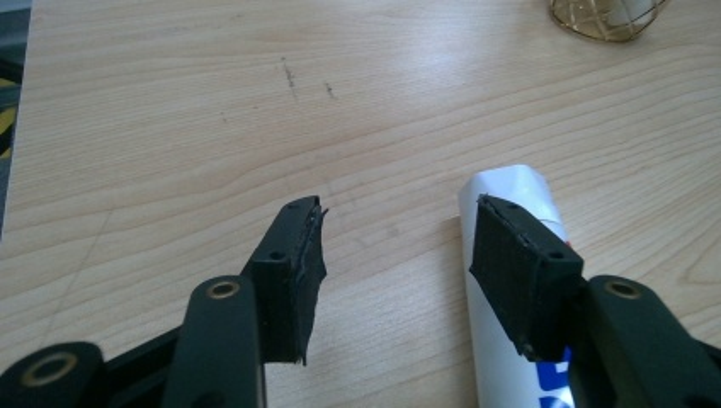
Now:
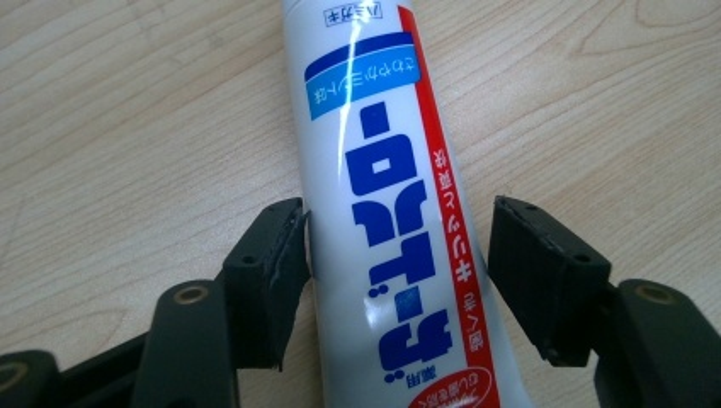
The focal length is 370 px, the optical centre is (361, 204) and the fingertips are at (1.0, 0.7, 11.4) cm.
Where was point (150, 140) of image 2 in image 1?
[335, 304]
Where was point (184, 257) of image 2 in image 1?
out of view
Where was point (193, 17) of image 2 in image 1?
[376, 211]
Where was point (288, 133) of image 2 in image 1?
[460, 310]
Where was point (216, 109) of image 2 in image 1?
[391, 285]
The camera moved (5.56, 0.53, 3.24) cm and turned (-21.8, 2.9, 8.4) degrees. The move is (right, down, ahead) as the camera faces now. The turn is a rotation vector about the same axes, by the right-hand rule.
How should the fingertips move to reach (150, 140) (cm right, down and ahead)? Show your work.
In image 1: (335, 304)
Lens distortion: small
Without the rotation = (335, 304) rotated by (21.8, -2.9, -8.4) degrees = (321, 165)
Shift in x = 321 - 150 = 171 px
Pixels from centre = 321 - 361 = -40 px
Depth = (focal length * move right - pixels from centre * move ahead) / shift = (370 * 5.56 - (-40) * 3.24) / 171 = (2057.2 - (-129.6)) / 171 = 2186.8 / 171 = 12.8 cm
Right of the camera = (x - centre x) * depth / focal length = (150 - 361) * 12.8 / 370 = -7.3 cm
Down from the camera = (y - centre y) * depth / focal length = (140 - 204) * 12.8 / 370 = -2.2 cm
Offset = (right, down, depth) - fingertips = (-7.3, -2.2, 12.8) - (1.0, 0.7, 11.4) = (-8.3, -2.9, 1.4) cm
If I closed now, would that point be between the fingertips? no
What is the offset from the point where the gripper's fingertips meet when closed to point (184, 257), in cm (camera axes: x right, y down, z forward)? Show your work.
In image 1: out of view, so can't triangulate
Depth ≈ 11.9 cm
Right of the camera = (x - centre x) * depth / focal length = (184 - 361) * 11.9 / 370 = -5.7 cm
Down from the camera = (y - centre y) * depth / focal length = (257 - 204) * 11.9 / 370 = 1.7 cm
Offset = (right, down, depth) - fingertips = (-5.7, 1.7, 11.9) - (1.0, 0.7, 11.4) = (-6.7, 1.0, 0.5) cm
If I closed now, would that point be between the fingertips? no
